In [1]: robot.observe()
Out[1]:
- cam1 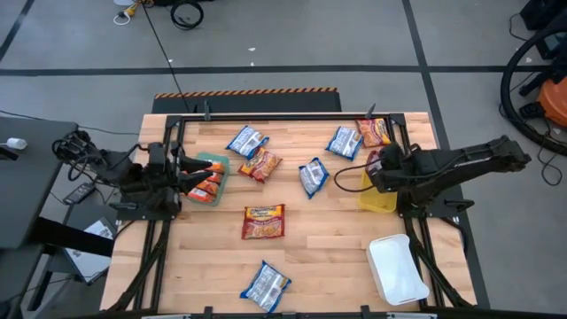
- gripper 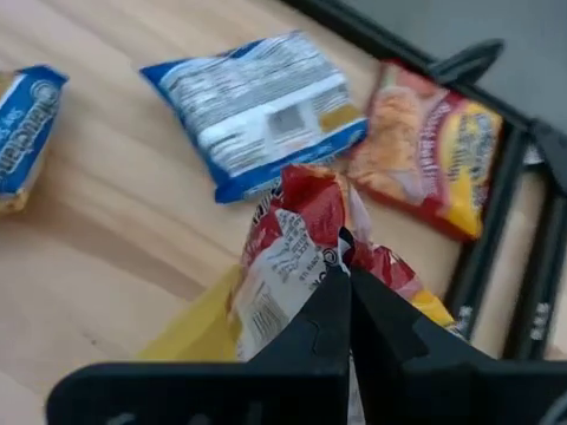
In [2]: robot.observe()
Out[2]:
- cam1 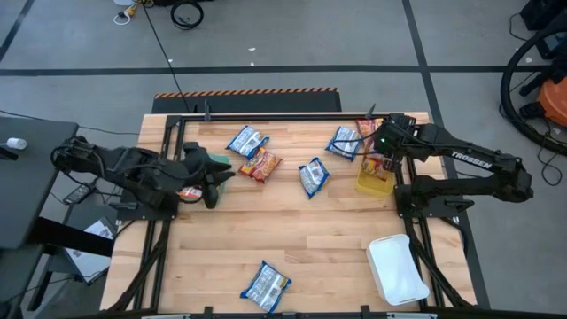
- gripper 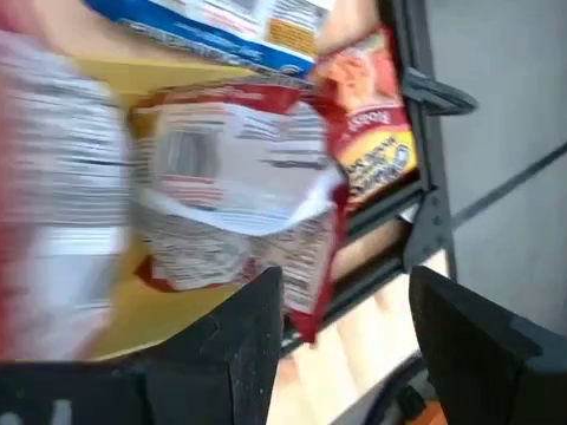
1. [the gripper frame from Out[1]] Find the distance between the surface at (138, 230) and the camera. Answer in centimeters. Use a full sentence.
The range from the camera to the surface at (138, 230) is 25.6 cm.
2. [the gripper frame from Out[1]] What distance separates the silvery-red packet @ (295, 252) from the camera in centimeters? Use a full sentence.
The distance from the camera to the silvery-red packet @ (295, 252) comes out to 12.9 cm.
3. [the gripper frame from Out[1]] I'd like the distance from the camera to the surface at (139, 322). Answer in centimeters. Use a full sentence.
From the lens, the surface at (139, 322) is about 23.6 cm away.
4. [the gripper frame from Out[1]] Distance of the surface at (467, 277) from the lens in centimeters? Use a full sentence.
Looking through the camera, the surface at (467, 277) is about 26.3 cm away.
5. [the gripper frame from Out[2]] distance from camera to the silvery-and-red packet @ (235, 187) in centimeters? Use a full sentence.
The distance from the camera to the silvery-and-red packet @ (235, 187) is 15.7 cm.
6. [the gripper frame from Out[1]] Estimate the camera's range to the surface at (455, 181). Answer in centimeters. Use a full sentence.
By my estimate, the surface at (455, 181) is 27.4 cm from the camera.
